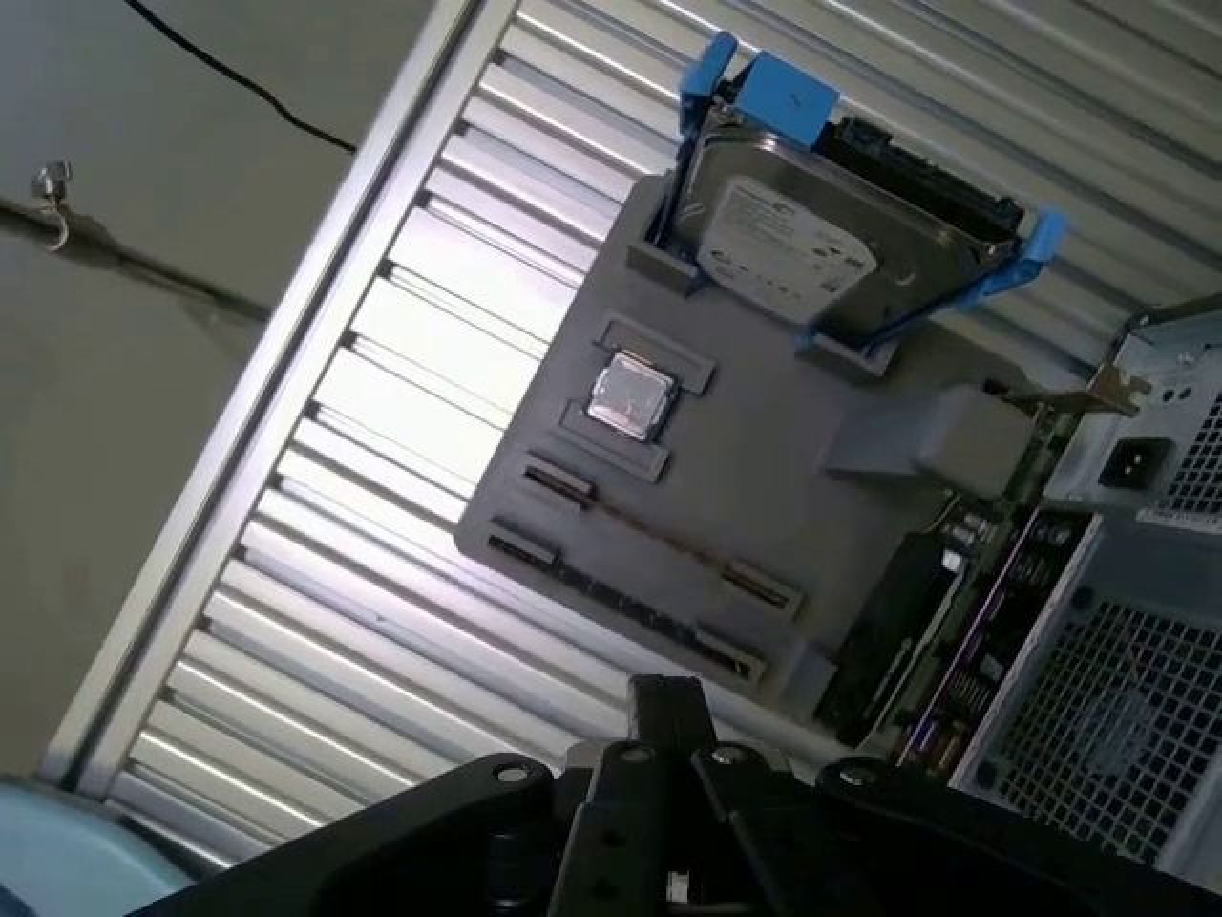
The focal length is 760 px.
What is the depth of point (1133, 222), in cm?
37.4
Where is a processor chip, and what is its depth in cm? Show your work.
Pixel: (631, 396)
Opposite edges: (597, 379), (664, 412)
Size in the image = √((664 - 597)² + (412 - 379)²) = 75 px
True size ≈ 3.5 cm
Distance = focal length × true size / size in the image = 760 × 3.5 / 75 = 35.5 cm
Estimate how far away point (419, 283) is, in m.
0.373
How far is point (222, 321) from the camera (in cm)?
113.8
